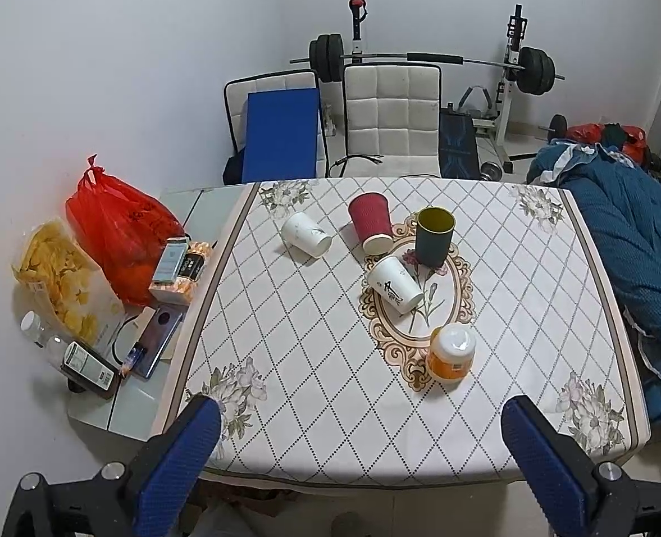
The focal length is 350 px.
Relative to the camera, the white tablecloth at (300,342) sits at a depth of 23.7 inches.
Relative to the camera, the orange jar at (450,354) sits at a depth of 18.3 inches.
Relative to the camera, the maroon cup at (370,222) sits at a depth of 26.9 inches.
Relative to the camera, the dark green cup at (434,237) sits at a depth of 23.7 inches.
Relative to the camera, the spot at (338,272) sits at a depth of 27.3 inches.
